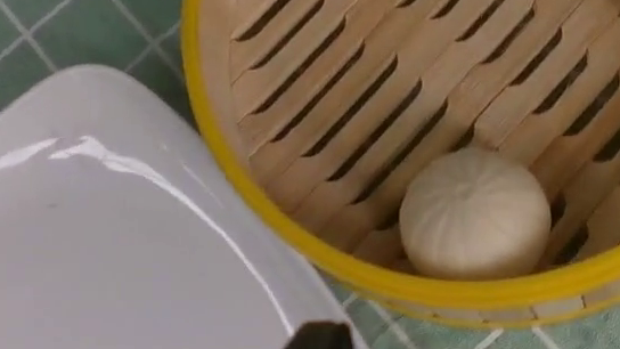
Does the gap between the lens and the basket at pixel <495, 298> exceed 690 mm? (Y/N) N
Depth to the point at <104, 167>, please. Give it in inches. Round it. 18 in
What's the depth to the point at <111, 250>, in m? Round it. 0.44 m
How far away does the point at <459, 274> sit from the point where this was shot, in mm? 340 mm
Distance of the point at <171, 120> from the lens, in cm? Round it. 43 cm
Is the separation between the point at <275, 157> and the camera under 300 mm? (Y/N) N
